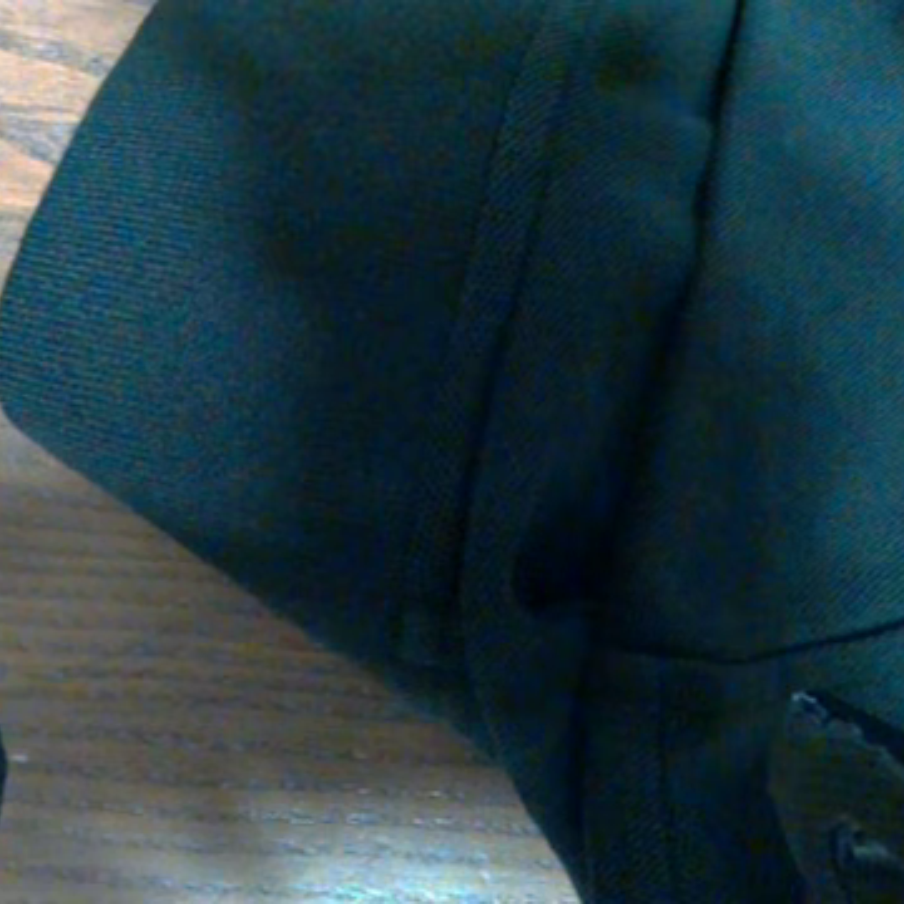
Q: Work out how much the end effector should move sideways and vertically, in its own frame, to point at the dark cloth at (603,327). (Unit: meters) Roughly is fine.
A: It's 0.03 meters to the right and 0.04 meters up in the gripper's frame.
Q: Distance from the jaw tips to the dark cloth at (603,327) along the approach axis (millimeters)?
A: 39 millimeters more.
